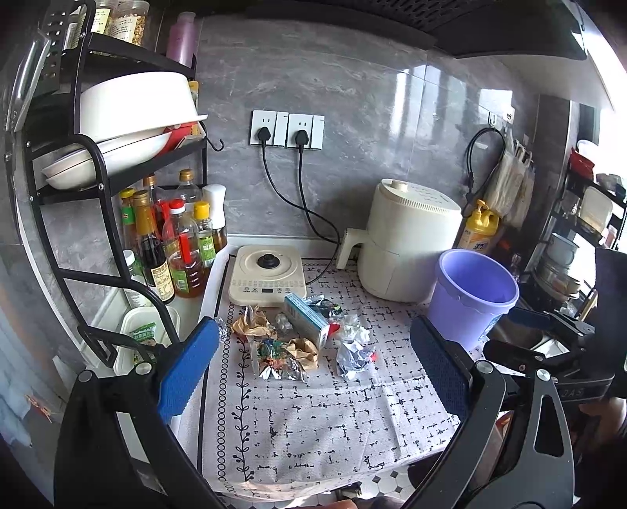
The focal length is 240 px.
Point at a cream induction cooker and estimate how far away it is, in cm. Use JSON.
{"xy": [267, 281], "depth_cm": 53.8}
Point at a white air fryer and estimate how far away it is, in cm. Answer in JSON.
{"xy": [410, 239], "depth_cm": 46.7}
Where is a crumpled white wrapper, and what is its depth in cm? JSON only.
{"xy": [355, 352], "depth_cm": 36.4}
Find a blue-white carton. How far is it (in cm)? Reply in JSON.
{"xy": [307, 320], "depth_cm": 40.9}
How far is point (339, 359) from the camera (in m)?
0.375
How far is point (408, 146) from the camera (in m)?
0.583
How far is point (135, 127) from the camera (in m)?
0.169
